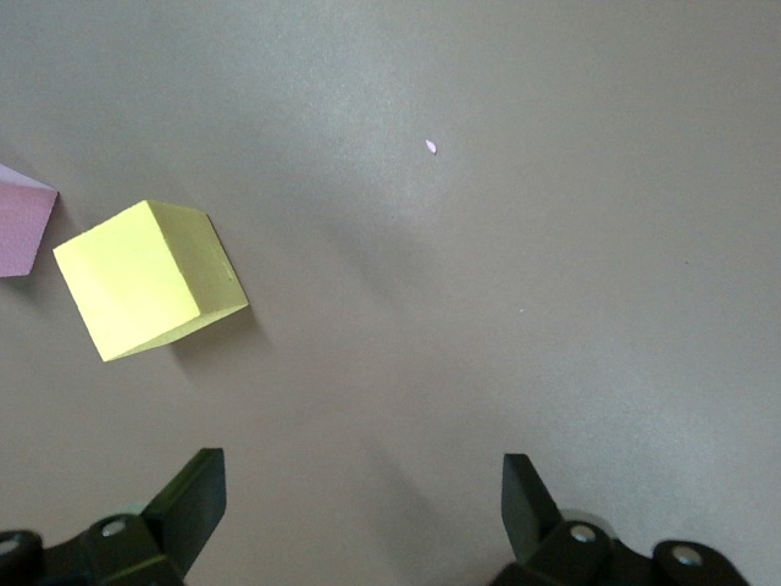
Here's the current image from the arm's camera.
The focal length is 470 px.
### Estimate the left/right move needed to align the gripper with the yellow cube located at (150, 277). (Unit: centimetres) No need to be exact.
11 cm left

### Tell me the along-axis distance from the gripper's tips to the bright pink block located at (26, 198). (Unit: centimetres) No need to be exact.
Approx. 12 cm

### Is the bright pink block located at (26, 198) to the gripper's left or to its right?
Left

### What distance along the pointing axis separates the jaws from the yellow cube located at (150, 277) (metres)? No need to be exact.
Approx. 0.08 m

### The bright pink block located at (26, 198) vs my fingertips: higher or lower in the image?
Higher

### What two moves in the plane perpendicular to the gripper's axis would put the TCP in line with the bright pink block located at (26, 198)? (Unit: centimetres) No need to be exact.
21 cm left; 11 cm up

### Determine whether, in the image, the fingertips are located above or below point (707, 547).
Above

